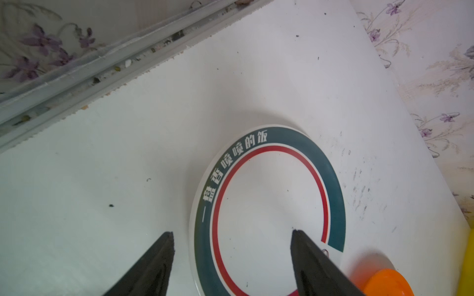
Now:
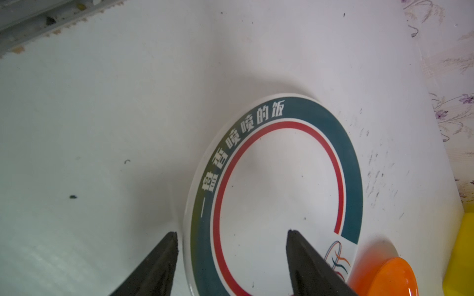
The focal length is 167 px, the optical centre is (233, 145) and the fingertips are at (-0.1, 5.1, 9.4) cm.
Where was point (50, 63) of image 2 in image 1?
[102, 113]
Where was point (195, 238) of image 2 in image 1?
[197, 240]
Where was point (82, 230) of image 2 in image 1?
[115, 230]
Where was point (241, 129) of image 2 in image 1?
[232, 153]
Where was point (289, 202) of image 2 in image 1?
[279, 213]
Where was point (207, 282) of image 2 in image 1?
[209, 279]
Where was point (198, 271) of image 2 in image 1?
[201, 269]
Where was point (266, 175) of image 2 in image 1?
[256, 189]
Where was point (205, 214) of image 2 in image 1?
[205, 220]
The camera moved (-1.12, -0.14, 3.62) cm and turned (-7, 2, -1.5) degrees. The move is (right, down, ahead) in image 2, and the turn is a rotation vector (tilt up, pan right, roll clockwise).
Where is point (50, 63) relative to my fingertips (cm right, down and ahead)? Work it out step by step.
In image 1: (102, 113)
Lens distortion: small
With the camera's turn undone = (102, 113) rotated by (7, -2, 1.5) degrees = (89, 86)
Shift in x = 89 - 50 = 39 px
Pixels from centre = 89 - 233 = -144 px
Depth = (focal length * move right - pixels from centre * move ahead) / shift = (167 * (-1.12) - (-144) * 3.62) / 39 = (-187.04 - (-521.28)) / 39 = 334.24 / 39 = 8.6 cm
Right of the camera: about -9.5 cm
Down from the camera: about -4.0 cm
Offset = (right, down, depth) - fingertips = (-9.5, -4.0, 8.6) - (-0.1, 5.1, 9.4) = (-9.4, -9.1, -0.8) cm
Between the fingers? no
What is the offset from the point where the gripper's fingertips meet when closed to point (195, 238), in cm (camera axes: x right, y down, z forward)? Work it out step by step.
In image 1: (197, 240)
Lens distortion: small, but non-square pixels can throw off triangulation
Depth by eye: about 10.0 cm
Right of the camera: about -2.3 cm
Down from the camera: about 5.2 cm
Offset = (right, down, depth) - fingertips = (-2.3, 5.2, 10.0) - (-0.1, 5.1, 9.4) = (-2.2, 0.1, 0.6) cm
Between the fingers? maybe
